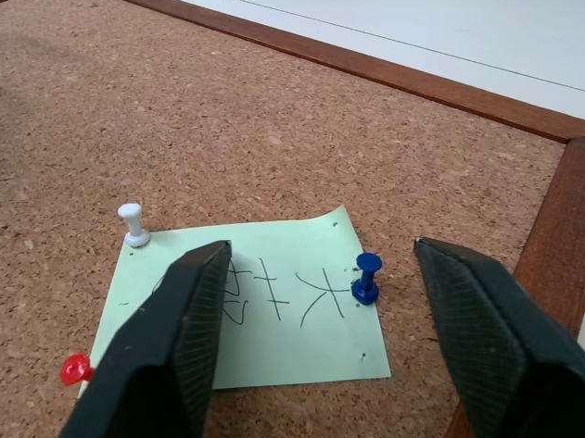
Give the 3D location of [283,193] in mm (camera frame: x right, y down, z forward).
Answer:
(-3, -9, 127)

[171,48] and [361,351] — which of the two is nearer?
[361,351]

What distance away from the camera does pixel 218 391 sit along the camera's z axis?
0.283ft

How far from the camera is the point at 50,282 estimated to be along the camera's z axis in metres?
0.107

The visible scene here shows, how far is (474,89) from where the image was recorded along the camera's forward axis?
0.164 metres

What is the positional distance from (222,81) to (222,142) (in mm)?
47

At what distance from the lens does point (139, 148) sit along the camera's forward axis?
14.5 cm

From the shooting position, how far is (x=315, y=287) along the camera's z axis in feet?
0.339

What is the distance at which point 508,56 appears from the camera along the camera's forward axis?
0.702ft

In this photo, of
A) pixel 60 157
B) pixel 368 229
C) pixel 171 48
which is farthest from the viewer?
pixel 171 48

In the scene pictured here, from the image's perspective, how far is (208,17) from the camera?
8.83 inches

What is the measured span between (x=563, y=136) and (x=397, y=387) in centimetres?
12.1

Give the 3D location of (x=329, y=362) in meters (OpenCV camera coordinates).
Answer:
(0.009, 0.036, 0.090)

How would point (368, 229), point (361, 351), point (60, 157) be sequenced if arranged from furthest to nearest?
point (60, 157), point (368, 229), point (361, 351)

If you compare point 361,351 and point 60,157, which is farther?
point 60,157

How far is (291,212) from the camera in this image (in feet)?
0.399

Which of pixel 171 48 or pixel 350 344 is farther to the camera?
pixel 171 48

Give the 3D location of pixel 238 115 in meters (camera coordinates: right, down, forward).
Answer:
(-0.023, -0.045, 0.158)

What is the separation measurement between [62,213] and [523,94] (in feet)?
0.711

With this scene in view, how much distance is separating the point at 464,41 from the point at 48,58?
0.803ft

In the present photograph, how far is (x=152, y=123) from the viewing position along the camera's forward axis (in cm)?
15.6

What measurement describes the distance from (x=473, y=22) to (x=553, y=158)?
15.5 cm

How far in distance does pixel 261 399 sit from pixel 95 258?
0.067m
